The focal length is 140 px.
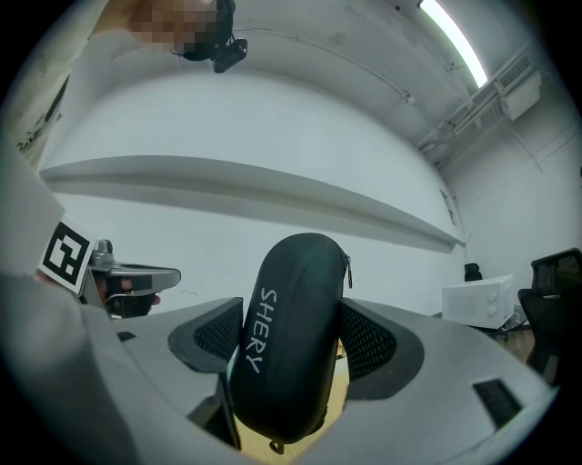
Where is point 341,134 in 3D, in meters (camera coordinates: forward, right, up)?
(0.835, 0.364, 0.699)

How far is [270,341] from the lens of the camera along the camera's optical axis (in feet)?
0.275

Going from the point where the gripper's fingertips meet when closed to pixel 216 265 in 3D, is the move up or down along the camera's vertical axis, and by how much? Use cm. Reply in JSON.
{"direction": "down", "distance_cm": 8.2}

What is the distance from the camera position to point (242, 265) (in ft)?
1.737

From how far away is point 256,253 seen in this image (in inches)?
22.24

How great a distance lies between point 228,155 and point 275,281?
579mm

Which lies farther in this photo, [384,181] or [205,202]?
[384,181]

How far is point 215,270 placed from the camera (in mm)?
493

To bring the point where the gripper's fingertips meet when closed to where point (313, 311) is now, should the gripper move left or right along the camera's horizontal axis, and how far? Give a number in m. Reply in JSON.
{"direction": "right", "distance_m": 0.024}

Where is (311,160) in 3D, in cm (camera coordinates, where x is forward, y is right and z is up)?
(62.5, 10.1, 35.1)

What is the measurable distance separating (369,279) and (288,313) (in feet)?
2.543

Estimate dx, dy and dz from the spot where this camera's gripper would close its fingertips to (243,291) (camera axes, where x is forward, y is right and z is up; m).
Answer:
(0.389, -0.179, -0.179)

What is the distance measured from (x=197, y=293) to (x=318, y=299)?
54.4 cm

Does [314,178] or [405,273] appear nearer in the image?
[314,178]

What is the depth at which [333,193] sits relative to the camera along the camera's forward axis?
2.148 ft

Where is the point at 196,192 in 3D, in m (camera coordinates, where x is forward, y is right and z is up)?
(0.568, -0.449, 0.190)

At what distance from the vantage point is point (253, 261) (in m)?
0.549

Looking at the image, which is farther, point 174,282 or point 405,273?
point 405,273

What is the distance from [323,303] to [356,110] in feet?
6.714

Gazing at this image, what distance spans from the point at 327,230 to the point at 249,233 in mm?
397

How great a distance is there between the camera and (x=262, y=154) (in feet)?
1.788

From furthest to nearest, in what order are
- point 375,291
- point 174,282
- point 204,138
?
point 375,291
point 204,138
point 174,282

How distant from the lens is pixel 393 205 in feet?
2.381

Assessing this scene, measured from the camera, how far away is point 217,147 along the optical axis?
0.493 meters

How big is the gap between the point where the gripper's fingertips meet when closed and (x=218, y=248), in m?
0.508

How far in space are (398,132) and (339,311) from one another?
270.0cm

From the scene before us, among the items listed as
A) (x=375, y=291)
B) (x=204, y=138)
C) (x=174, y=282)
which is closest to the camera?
(x=174, y=282)
